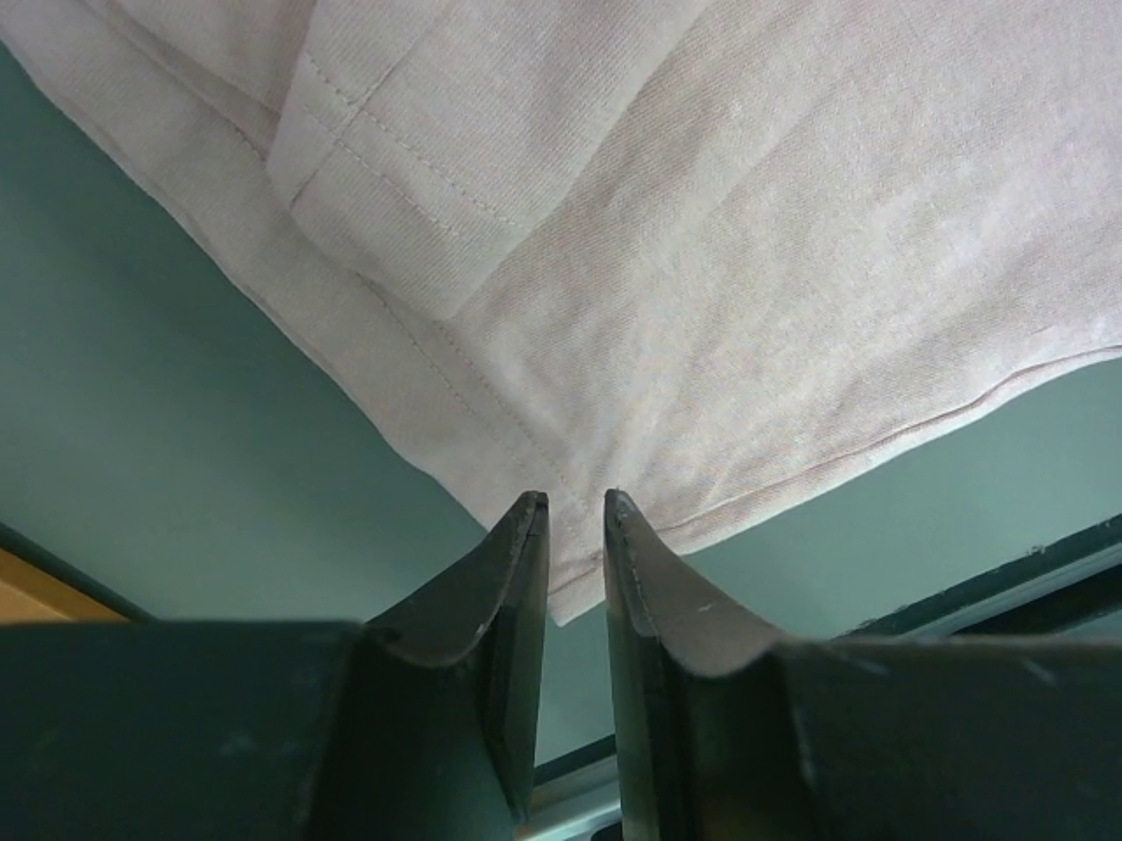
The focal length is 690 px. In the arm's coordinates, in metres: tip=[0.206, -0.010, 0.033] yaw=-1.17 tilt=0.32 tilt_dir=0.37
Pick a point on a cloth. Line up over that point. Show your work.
Cloth: pixel (695, 254)
Going straight down, the gripper lands at: (574, 451)
Error right in the image: about 0.026 m
Error up in the image: about 0.049 m
Image right, in the arm's axes = (cos(yaw), sin(yaw)) = (cos(-1.17), sin(-1.17)) = (0.390, -0.921)
Image up, in the arm's axes = (-sin(yaw), cos(yaw)) = (0.921, 0.390)
Move = error right * image right + error up * image up = 0.026 * (0.390, -0.921) + 0.049 * (0.921, 0.390) = (0.055, -0.005) m
New position = tip + move = (0.206, -0.010) + (0.055, -0.005) = (0.261, -0.015) m
Distance to move = sqrt(0.055^2 + (-0.005)^2) = 0.055 m
Lined up already (within 0.02 m)? 0.055 >= 0.02, so no
